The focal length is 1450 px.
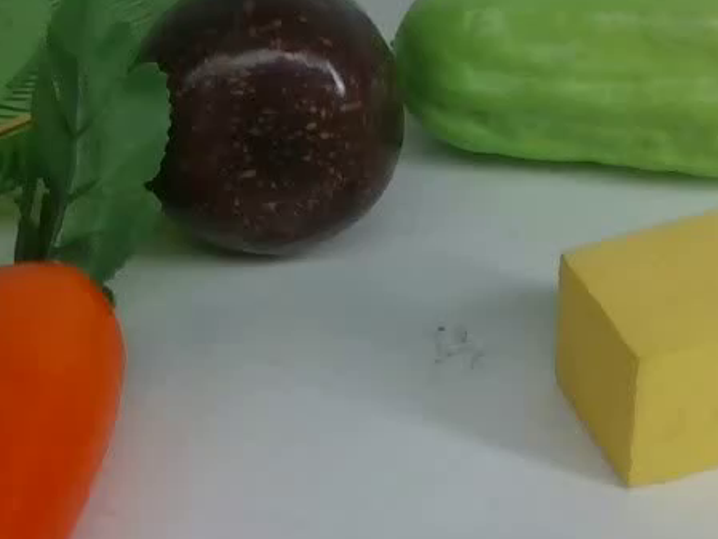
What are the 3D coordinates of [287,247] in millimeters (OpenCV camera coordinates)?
(-16, -5, 335)

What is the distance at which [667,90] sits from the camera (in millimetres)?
335

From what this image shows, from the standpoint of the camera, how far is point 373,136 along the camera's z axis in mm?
324

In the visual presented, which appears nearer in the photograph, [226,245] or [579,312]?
[579,312]

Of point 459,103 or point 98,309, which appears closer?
point 98,309

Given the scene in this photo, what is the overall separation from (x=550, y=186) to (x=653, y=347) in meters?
0.100

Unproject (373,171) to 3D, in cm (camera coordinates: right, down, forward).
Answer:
(0.3, -2.2, 32.8)

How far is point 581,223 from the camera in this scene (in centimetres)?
34.7

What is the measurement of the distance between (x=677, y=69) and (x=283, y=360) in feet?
0.351

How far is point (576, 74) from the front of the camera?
34.0 cm

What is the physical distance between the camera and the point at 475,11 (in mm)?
346

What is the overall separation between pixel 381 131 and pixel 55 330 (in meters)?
0.091

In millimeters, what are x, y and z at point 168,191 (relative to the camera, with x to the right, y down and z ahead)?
(-43, -18, 326)

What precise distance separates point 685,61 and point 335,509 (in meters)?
0.128

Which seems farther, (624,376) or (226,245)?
(226,245)

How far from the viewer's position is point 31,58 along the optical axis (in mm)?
422

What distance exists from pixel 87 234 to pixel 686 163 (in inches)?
5.43

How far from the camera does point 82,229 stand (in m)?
0.305

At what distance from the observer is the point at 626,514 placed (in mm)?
280

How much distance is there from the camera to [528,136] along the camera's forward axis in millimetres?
351

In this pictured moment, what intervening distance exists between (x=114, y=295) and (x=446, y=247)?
0.078m
